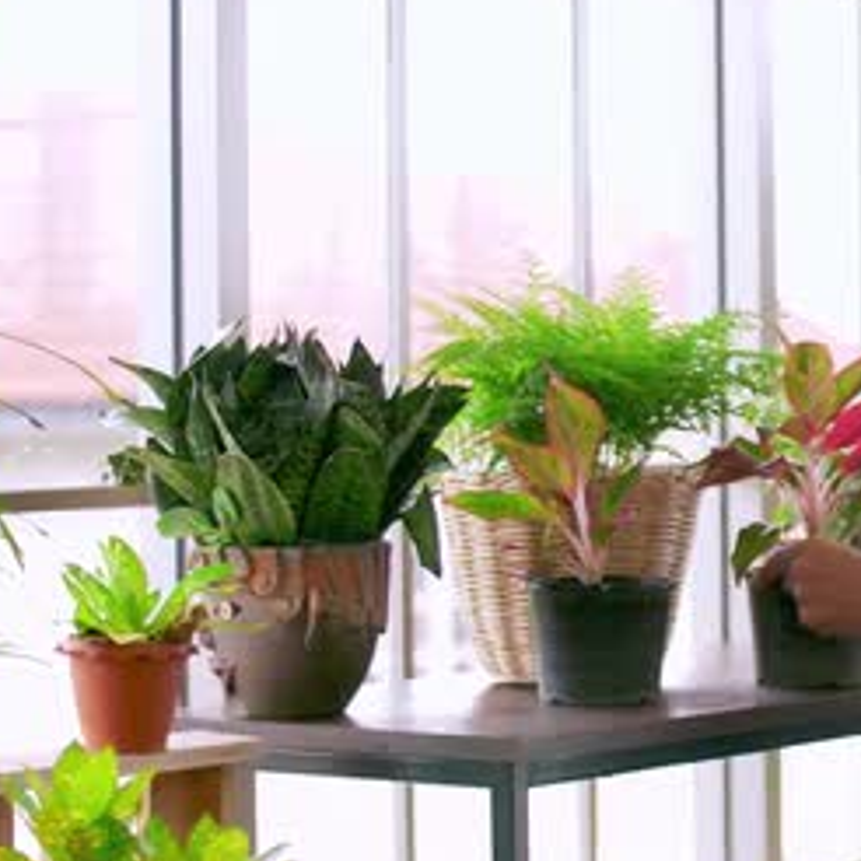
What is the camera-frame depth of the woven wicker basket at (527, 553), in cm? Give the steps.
Opposite edges: (442, 530), (696, 530)
True size across the view ≈ 26.7 cm
Size in pixels = 696 - 442 = 254 px
Focal length ≈ 2800 px
Distance = focal length · true size / size in pixels = 2800 · 26.7 / 254 = 294.3 cm
